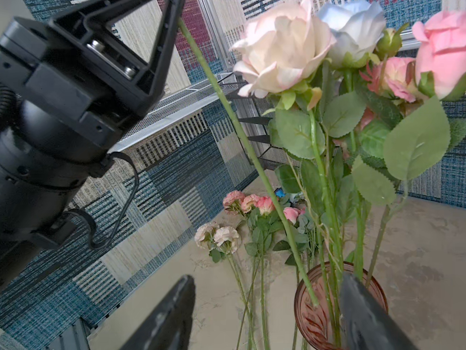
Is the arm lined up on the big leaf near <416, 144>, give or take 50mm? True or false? False.
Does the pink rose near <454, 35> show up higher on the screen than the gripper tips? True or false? True.
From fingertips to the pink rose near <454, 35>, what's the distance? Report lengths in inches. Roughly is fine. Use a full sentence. The gap from the gripper tips to the pink rose near <454, 35> is around 7in.
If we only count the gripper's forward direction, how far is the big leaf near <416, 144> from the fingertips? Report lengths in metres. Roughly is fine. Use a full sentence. The remaining forward travel before the fingers are even with the big leaf near <416, 144> is 0.12m.
